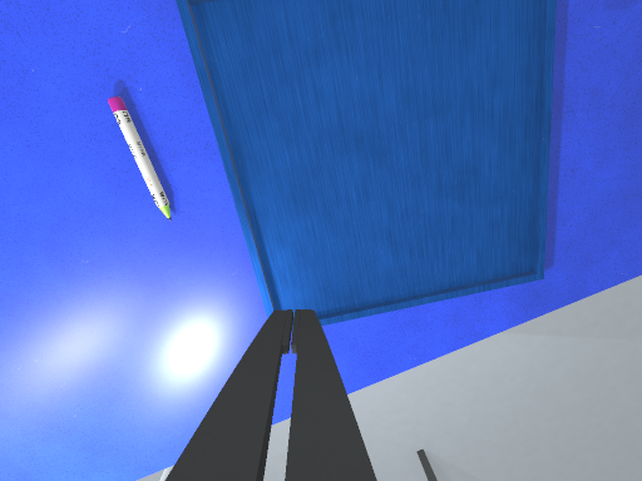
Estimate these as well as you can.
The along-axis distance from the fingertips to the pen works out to 14.3 cm.
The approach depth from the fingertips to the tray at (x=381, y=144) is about 16.0 cm.
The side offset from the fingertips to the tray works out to 6.9 cm right.
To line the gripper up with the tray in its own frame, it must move 6.8 cm up.
